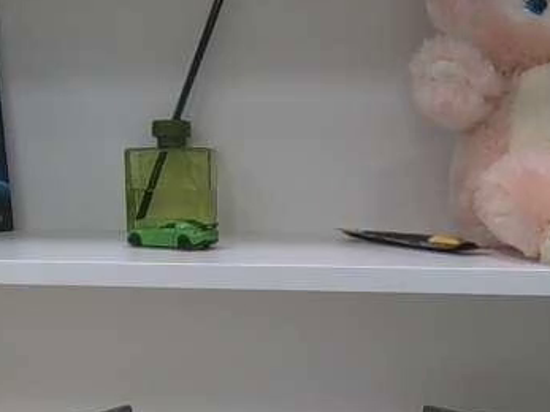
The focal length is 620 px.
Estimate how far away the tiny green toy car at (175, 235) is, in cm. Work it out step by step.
Real size ≈ 7.5 cm
Edges: (129, 235), (217, 235)
Size in pixels = 217 - 129 = 88 px
Depth = focal length * real size / size in pixels = 620 * 7.5 / 88 = 52.8 cm
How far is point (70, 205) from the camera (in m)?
0.686
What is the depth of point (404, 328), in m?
0.672
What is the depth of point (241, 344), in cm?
69.4
